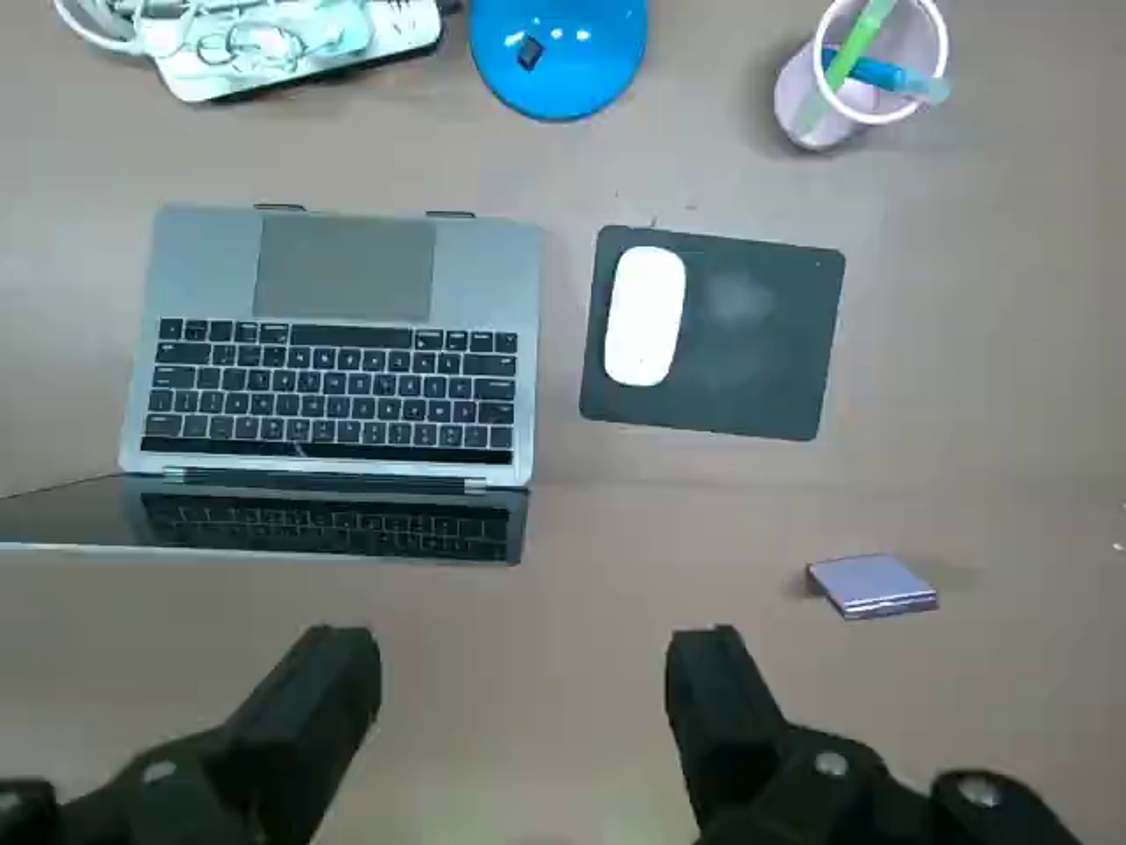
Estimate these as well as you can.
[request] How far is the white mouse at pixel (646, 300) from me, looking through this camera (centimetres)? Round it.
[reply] 55 centimetres.
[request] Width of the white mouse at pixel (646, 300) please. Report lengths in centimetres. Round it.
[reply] 6 centimetres.
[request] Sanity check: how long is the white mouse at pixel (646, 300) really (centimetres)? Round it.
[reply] 11 centimetres.
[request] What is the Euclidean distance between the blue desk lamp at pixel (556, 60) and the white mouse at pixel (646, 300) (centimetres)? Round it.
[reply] 20 centimetres.
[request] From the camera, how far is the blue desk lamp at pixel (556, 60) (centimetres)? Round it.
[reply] 53 centimetres.
